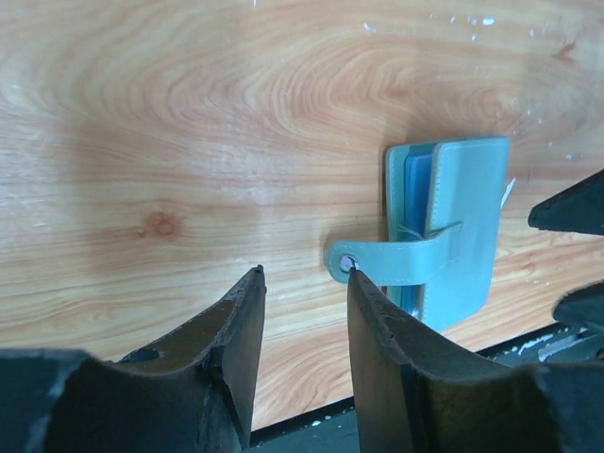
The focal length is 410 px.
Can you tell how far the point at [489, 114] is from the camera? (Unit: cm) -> about 23.3 cm
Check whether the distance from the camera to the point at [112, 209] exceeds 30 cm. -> no
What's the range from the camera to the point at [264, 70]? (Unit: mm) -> about 167 mm
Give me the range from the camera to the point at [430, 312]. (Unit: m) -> about 0.208 m
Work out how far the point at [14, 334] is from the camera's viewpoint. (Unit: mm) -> about 148 mm
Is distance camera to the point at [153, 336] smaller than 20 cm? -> yes
